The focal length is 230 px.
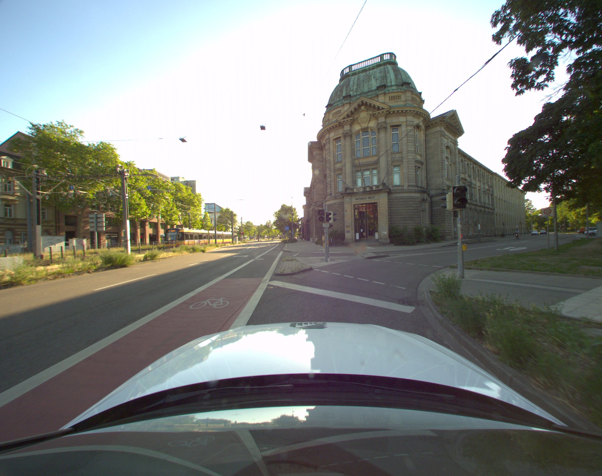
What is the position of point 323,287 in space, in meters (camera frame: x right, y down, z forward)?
(0.56, 1.52, 6.87)

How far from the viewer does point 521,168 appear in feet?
45.2

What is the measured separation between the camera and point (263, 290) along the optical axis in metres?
6.41

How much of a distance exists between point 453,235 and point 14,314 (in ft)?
131

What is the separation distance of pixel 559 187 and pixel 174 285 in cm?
2280

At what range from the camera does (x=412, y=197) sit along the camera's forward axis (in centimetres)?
2897

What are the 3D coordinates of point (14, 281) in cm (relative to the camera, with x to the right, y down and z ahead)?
(-961, 147, 744)

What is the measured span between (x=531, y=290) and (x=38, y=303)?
12.1 m

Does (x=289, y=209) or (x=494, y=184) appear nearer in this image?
(x=494, y=184)

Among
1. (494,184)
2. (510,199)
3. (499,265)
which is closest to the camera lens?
(499,265)

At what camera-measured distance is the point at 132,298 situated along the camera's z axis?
19.3 ft

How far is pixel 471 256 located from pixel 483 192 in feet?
150

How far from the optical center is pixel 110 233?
54013 mm

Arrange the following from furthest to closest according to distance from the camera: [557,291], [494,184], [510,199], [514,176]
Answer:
[510,199] > [494,184] > [514,176] > [557,291]

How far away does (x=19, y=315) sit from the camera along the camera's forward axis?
4635 millimetres

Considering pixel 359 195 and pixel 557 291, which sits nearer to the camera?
pixel 557 291

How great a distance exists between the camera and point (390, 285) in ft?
23.2

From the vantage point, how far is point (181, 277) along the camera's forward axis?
8.96 m

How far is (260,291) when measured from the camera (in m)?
6.53

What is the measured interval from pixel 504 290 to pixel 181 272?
11752 millimetres

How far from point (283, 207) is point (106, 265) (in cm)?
6244

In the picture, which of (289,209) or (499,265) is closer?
(499,265)

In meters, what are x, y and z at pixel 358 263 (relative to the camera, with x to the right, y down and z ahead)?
(2.89, 1.41, 12.20)
